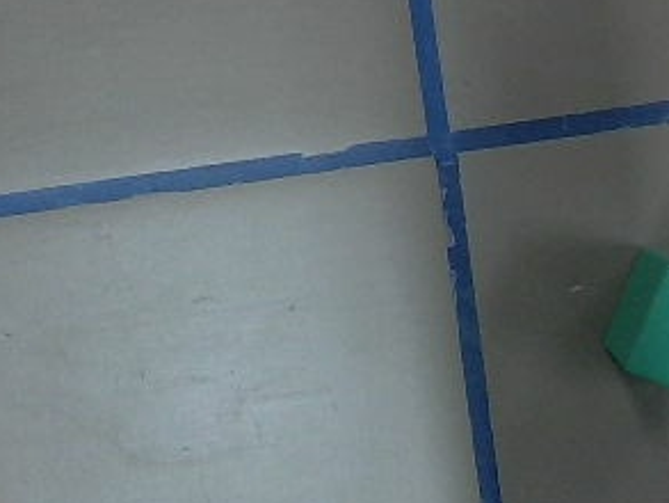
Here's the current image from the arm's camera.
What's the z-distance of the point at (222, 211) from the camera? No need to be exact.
484mm
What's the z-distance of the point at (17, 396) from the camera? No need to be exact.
508mm
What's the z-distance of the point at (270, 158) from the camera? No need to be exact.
479mm
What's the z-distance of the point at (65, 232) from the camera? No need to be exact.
490mm
